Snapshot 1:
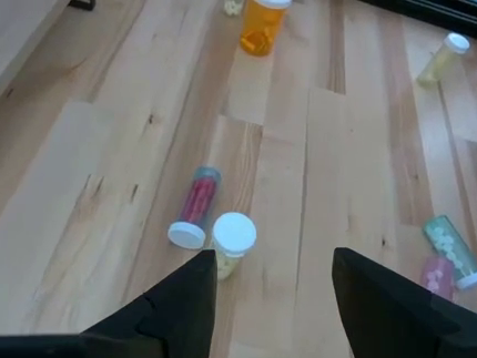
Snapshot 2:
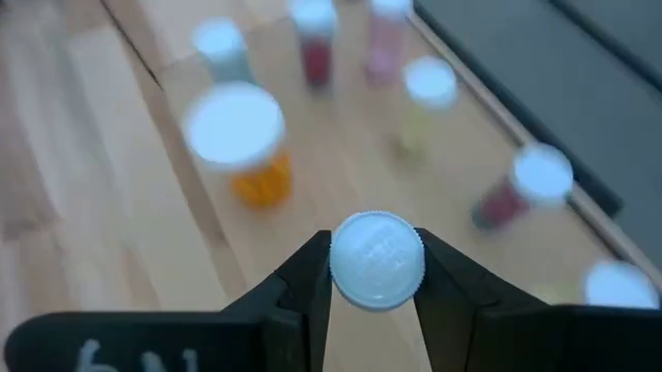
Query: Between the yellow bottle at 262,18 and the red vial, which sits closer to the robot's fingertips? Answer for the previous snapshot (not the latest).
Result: red vial
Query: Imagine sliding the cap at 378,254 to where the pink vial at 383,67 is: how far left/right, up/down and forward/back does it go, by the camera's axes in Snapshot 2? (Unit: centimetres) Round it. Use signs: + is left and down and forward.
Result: -2, -10, 15
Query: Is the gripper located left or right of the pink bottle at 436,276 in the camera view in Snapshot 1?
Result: left
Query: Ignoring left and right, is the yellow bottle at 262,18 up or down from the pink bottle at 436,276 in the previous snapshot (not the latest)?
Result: up
